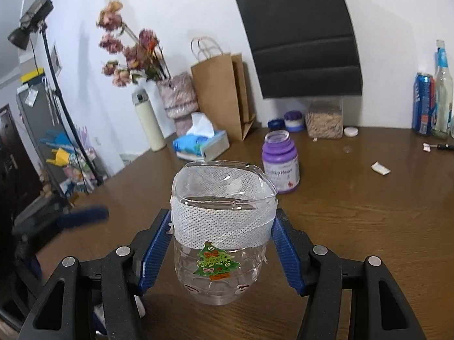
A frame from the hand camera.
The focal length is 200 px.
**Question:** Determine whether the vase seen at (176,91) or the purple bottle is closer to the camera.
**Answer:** purple bottle

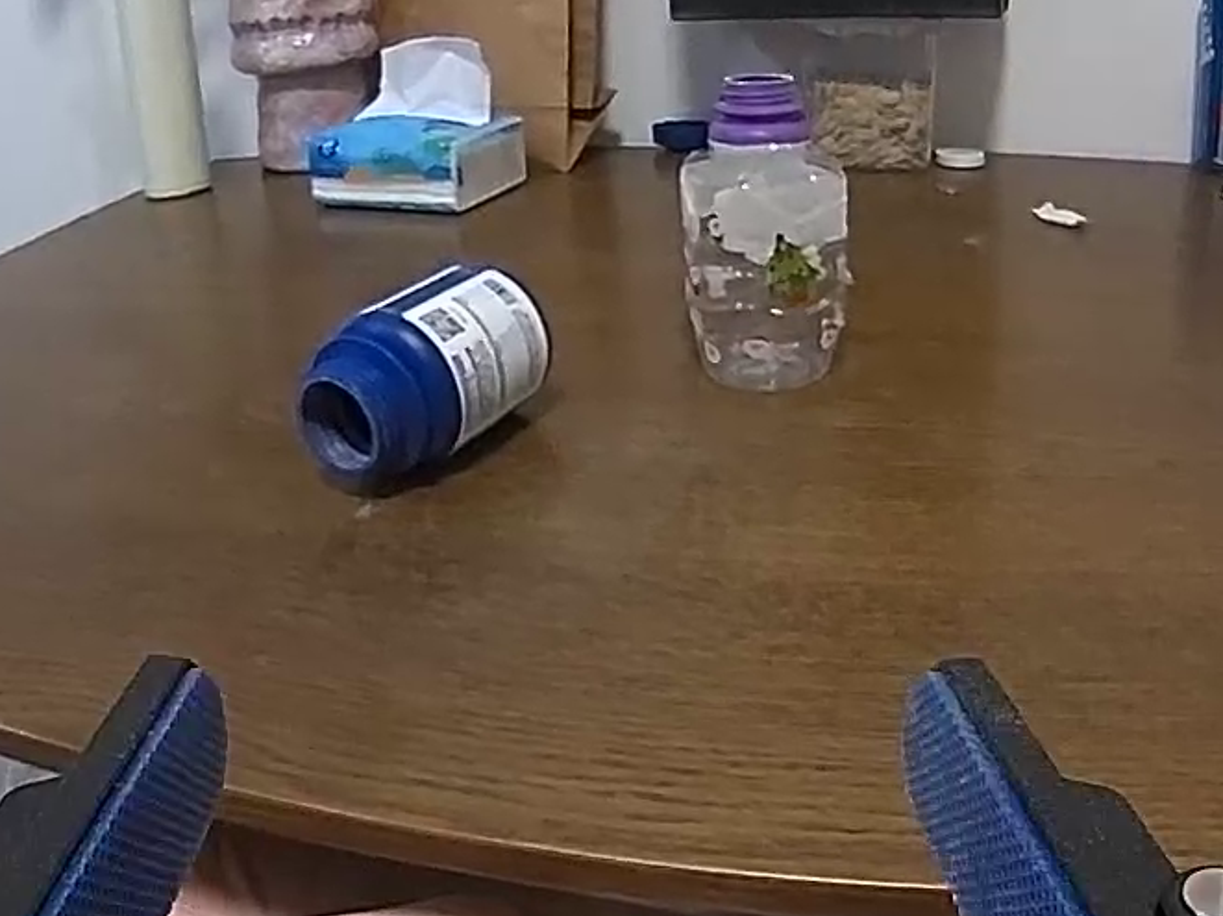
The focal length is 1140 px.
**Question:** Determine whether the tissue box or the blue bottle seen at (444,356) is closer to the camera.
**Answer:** blue bottle

